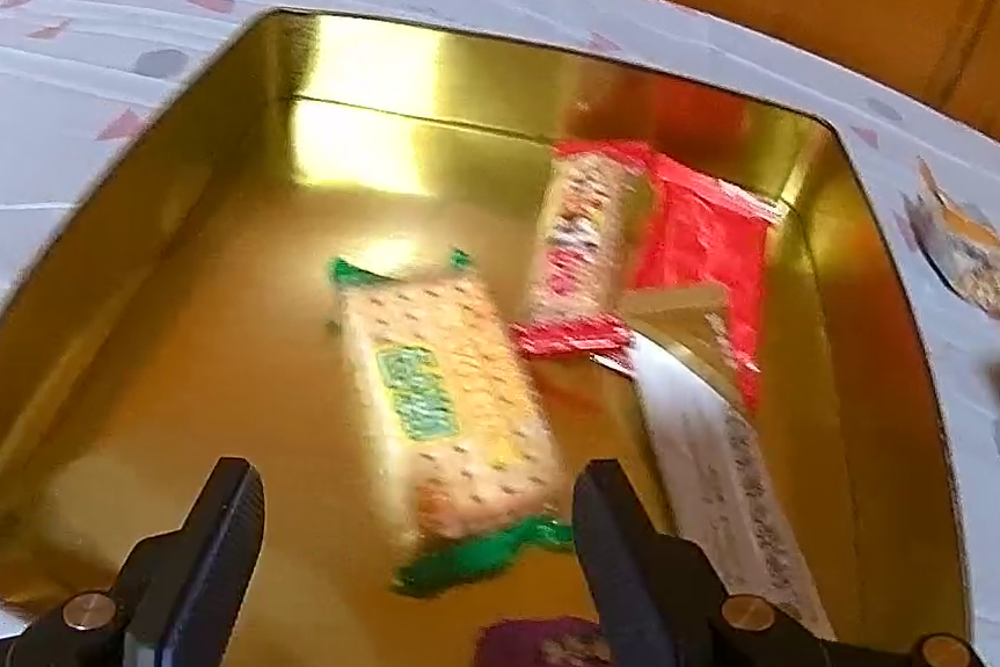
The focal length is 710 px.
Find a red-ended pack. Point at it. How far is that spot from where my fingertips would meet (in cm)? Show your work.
Where the fingertips would meet: pixel (415, 467), depth ≈ 13.1 cm
Red-ended pack: pixel (584, 239), depth ≈ 24.9 cm
Forward = object depth - fingertip depth = 24.9 - 13.1 = 11.8 cm
Right of the fingertips ≈ 6.0 cm
Down from the fingertips ≈ -5.0 cm
Total distance = sqrt(forward^2 + right^2 + down^2) = sqrt(11.8^2 + 6.0^2 + (-5.0)^2) = 14.2 cm
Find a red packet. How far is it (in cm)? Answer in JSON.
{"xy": [712, 239], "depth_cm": 27.1}
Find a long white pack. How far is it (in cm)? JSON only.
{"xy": [723, 494], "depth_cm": 19.3}
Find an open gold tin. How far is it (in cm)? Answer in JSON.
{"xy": [63, 285], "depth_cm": 20.8}
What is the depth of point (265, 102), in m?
0.336
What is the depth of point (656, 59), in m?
0.403
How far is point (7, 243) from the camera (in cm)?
27.0
